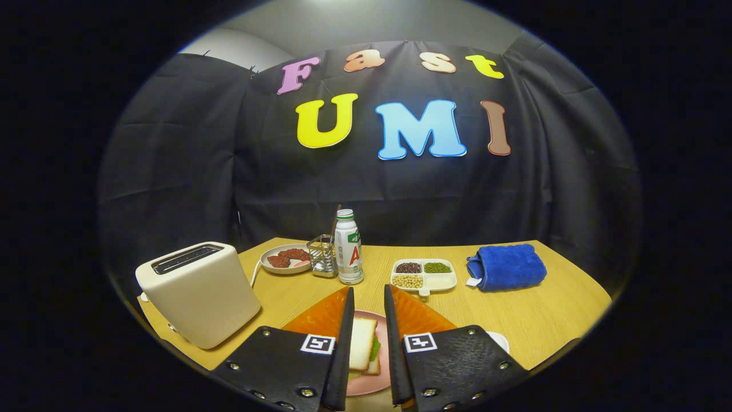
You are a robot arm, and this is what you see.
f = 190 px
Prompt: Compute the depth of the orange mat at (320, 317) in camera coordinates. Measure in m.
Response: Depth: 0.091 m.

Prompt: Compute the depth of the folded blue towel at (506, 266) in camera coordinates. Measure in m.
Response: Depth: 0.321 m.

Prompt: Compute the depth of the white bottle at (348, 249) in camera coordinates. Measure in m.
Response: Depth: 0.418 m.

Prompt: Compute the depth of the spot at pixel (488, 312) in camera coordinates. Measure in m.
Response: Depth: 0.261 m.

